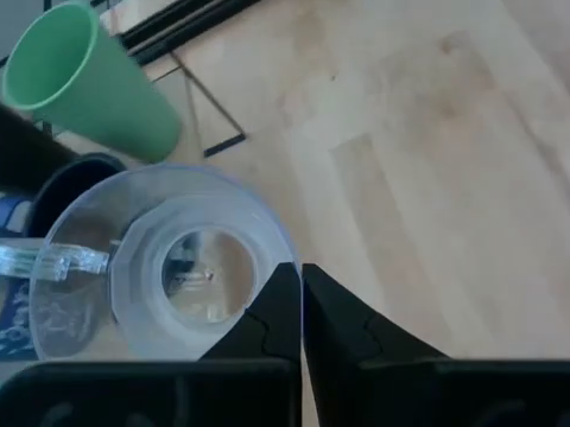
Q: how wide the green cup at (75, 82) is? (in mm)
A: Measured across, the green cup at (75, 82) comes to 72 mm.
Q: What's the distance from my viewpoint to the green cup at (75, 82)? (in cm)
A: The green cup at (75, 82) appears at a camera distance of 24.5 cm.
